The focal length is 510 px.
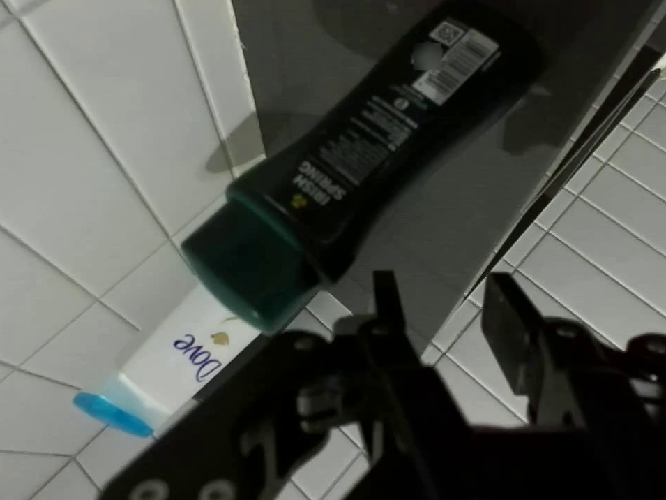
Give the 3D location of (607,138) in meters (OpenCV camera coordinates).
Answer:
(0.438, -0.177, 0.801)

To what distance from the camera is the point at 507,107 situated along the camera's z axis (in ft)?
0.599

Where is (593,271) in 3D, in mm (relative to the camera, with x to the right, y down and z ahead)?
(359, 29, 692)

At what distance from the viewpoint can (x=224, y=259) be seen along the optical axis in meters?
0.147

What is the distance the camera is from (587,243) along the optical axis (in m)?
0.713

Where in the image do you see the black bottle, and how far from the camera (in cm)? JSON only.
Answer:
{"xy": [376, 130], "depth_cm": 16.1}

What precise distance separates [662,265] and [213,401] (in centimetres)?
77.1

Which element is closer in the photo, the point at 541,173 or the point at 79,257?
the point at 541,173

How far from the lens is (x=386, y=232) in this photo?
0.394m

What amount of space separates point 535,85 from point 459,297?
20.8 centimetres

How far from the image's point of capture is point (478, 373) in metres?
0.623

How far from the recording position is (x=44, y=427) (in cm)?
49.4

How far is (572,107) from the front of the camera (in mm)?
187

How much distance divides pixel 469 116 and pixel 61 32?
0.210 meters

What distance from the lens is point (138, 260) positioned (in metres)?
0.439

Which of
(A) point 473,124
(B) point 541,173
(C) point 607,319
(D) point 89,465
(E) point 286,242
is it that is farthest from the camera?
(C) point 607,319

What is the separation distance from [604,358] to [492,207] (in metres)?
0.160

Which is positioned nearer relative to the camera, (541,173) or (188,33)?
(541,173)
